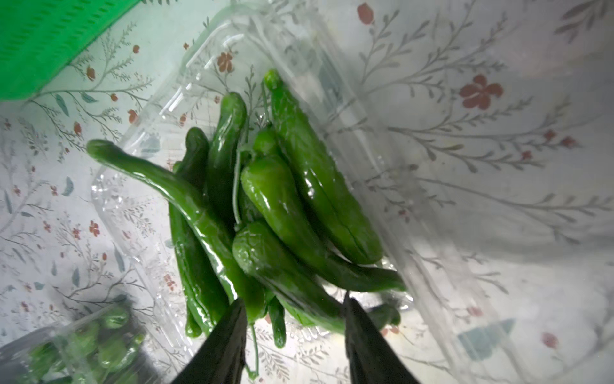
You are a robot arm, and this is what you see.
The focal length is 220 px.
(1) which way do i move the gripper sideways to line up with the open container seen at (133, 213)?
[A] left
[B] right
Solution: [A] left
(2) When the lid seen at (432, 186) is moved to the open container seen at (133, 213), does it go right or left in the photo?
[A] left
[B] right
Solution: [A] left
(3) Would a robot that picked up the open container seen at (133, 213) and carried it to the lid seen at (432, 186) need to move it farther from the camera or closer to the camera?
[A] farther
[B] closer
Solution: [B] closer
